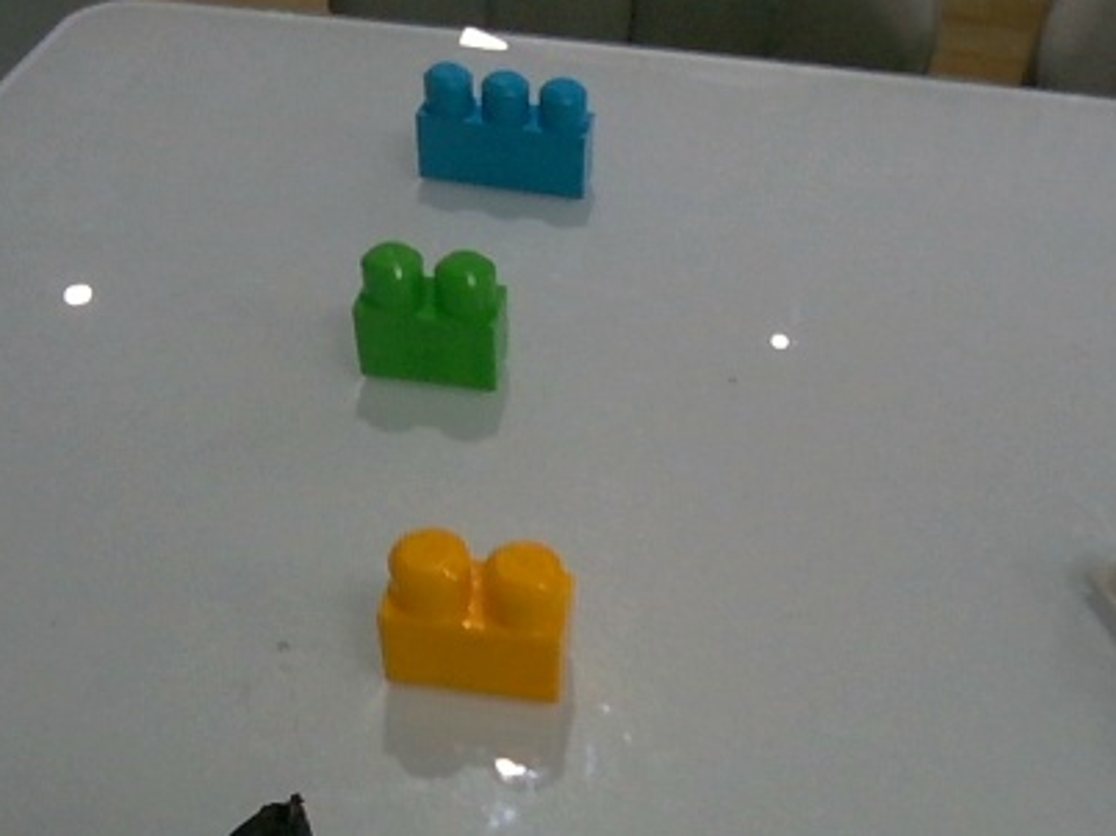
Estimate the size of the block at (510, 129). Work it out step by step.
Real size ≈ 9.9 cm
Endpoints: (419, 117), (589, 141)
Apparent size = sqrt((589 - 419)^2 + (141 - 117)^2) = 172 px
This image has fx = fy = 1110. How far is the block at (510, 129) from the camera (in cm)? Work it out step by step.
Depth = focal length * real size / apparent size = 1110 * 9.9 / 172 = 63.9 cm
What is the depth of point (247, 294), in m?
0.563
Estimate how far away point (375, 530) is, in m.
0.459
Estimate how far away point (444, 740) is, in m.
0.394
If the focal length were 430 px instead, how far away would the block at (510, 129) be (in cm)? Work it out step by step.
Depth = focal length * real size / apparent size = 430 * 9.9 / 172 = 24.8 cm
